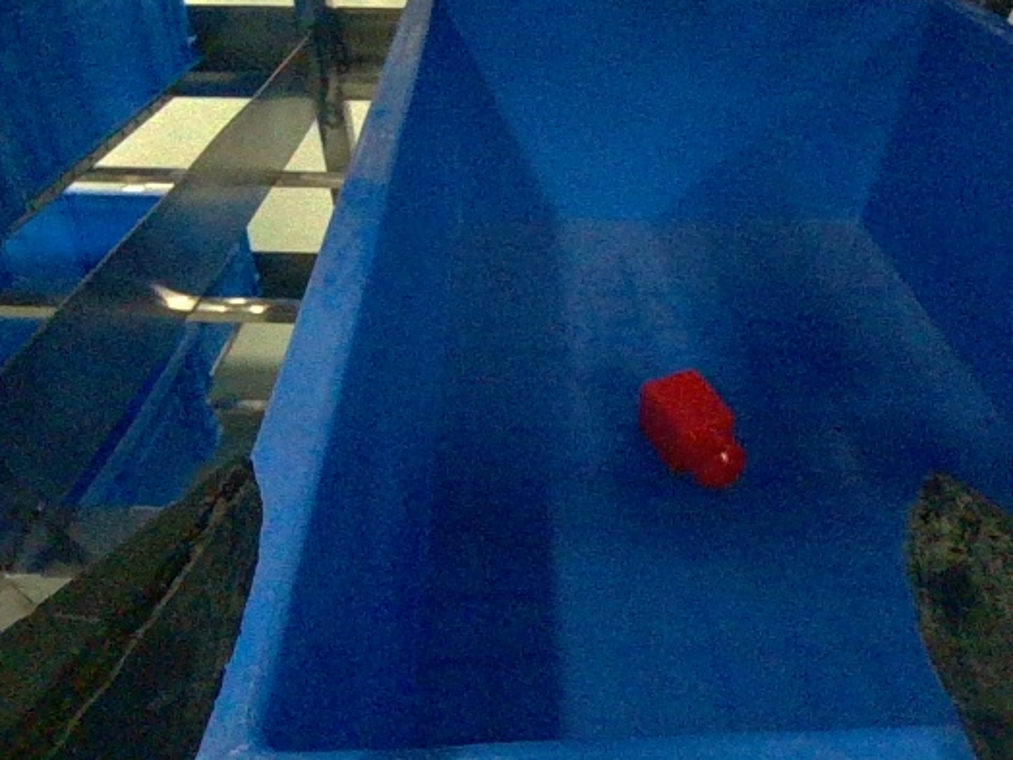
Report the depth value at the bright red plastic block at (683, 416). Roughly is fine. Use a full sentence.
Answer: From the viewpoint of this photo, the bright red plastic block at (683, 416) is 38 centimetres away.
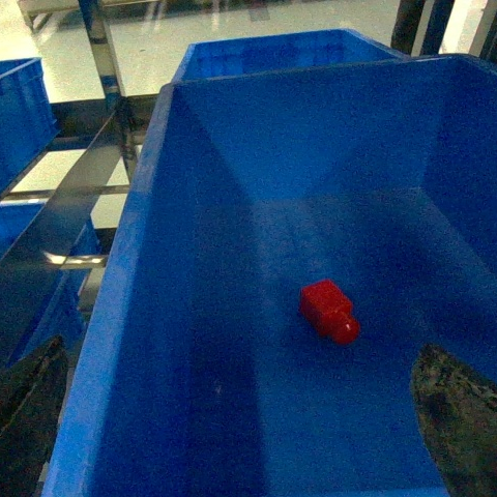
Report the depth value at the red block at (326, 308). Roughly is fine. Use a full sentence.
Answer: From the viewpoint of this photo, the red block at (326, 308) is 37 centimetres away.
